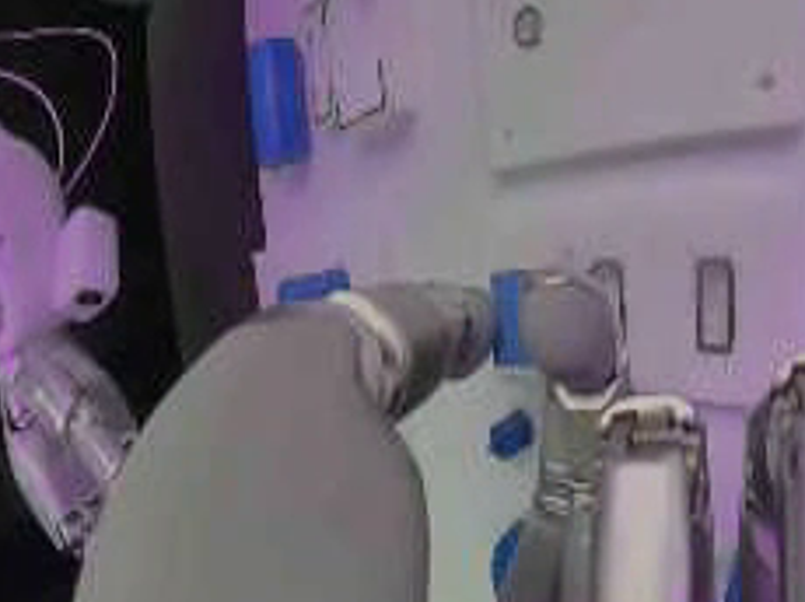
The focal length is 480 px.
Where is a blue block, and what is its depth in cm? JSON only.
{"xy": [271, 68], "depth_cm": 24.3}
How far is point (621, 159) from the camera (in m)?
0.15
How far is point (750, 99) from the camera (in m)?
0.11
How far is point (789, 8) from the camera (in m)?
0.10
